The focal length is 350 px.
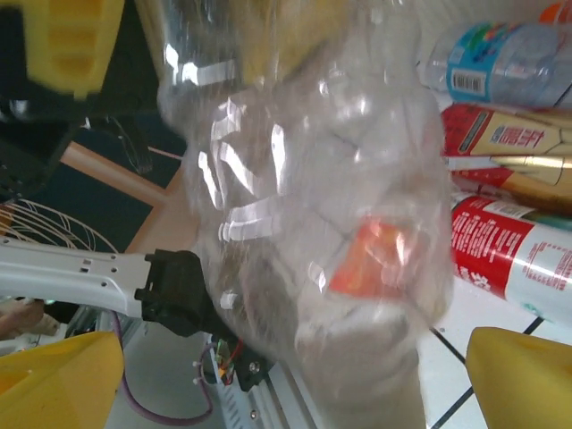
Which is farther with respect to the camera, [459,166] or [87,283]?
[87,283]

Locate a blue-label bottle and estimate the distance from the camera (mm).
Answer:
(509, 58), 270 mm

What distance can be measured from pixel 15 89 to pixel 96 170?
61.0 centimetres

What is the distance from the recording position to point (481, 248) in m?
0.23

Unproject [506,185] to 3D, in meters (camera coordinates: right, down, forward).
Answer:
(0.153, -0.023, 0.242)

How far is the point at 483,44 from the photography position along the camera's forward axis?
286 mm

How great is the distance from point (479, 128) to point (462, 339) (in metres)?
0.16

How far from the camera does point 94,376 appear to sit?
3.20 inches

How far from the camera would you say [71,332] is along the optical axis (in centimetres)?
118.8

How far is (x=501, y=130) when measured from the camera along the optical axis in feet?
0.81

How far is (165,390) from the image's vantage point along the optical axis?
578 mm

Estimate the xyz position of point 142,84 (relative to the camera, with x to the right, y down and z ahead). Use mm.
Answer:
(-55, -52, 136)

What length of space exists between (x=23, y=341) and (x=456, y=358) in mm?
1374

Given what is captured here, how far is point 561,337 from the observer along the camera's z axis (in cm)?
22.4

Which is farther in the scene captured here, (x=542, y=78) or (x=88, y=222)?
(x=88, y=222)

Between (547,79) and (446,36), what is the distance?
9.9cm

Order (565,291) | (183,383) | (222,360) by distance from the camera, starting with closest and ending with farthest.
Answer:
(565,291) → (222,360) → (183,383)

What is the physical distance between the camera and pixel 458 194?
271mm
